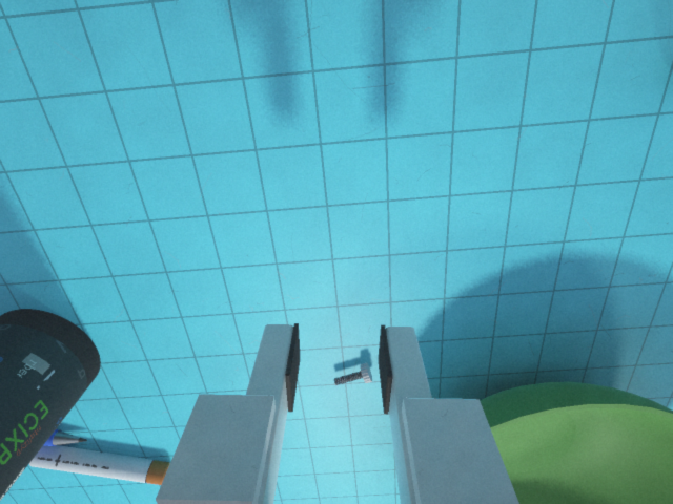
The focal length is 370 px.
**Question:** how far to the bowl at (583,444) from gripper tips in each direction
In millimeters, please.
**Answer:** right 176 mm / down 152 mm / forward 62 mm

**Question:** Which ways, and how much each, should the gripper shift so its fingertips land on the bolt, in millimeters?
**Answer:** right 14 mm / down 78 mm / forward 58 mm

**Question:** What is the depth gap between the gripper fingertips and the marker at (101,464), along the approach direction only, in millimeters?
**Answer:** ~50 mm

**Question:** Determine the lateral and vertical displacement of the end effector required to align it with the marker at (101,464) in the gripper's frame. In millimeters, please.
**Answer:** left 172 mm / down 165 mm

